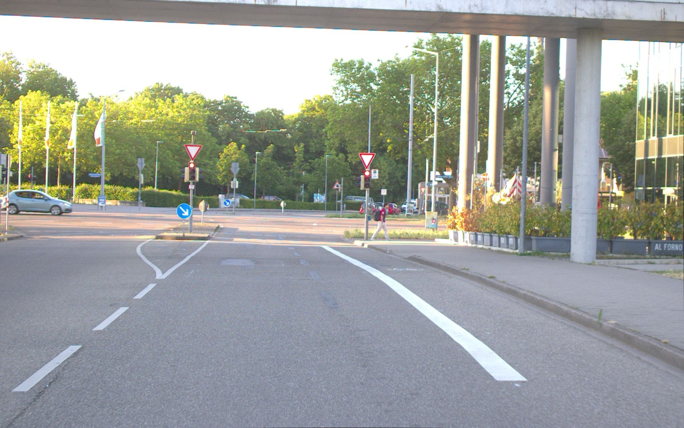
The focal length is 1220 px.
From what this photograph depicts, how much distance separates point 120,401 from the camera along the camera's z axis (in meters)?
8.89

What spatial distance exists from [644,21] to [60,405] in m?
21.9

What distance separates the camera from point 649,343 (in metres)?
12.2

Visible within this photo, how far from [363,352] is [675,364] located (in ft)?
9.47

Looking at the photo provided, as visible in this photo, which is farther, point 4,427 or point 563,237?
point 563,237

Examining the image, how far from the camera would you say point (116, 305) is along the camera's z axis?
16573 millimetres

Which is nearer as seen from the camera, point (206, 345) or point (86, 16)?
point (206, 345)

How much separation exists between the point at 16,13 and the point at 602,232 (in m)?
15.1

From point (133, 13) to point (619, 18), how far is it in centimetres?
1134

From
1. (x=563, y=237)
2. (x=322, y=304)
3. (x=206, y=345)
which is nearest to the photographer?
(x=206, y=345)

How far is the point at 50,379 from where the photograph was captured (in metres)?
9.82

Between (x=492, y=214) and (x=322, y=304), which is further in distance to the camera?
(x=492, y=214)

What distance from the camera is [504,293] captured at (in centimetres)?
1912

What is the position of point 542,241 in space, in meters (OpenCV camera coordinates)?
(5.76, 0.90, 34.65)

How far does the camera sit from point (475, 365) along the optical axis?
428 inches

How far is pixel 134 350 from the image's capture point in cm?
1174

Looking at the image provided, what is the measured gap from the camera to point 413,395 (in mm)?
9363

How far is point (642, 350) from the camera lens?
39.5 feet

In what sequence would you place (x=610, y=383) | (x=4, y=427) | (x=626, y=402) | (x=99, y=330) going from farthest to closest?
(x=99, y=330)
(x=610, y=383)
(x=626, y=402)
(x=4, y=427)

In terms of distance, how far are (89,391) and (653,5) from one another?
20973 millimetres

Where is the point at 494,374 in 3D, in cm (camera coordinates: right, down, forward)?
(131, 139, 1037)

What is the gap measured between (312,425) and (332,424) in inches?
5.2

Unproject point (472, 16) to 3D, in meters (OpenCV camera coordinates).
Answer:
(3.05, -4.40, 28.05)
